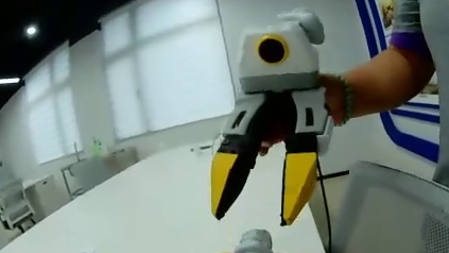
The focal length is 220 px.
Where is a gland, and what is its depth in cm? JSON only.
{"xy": [253, 249], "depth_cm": 11.4}
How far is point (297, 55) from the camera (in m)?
0.186
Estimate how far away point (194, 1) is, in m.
2.231
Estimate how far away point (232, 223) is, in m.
0.544
